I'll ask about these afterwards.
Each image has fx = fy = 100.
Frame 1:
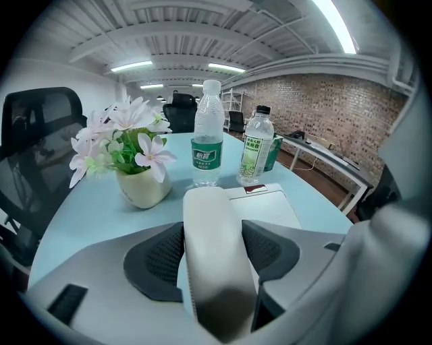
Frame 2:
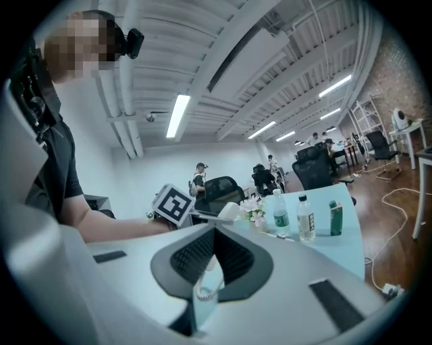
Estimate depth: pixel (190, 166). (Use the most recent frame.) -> 124.9 inches.
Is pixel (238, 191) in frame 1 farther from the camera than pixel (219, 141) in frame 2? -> No.
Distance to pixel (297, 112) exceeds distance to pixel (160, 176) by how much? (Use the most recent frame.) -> 33.6 inches.
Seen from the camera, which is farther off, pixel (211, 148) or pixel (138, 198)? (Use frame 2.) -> Pixel (211, 148).
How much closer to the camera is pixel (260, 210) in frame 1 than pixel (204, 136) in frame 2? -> 138.7 inches.
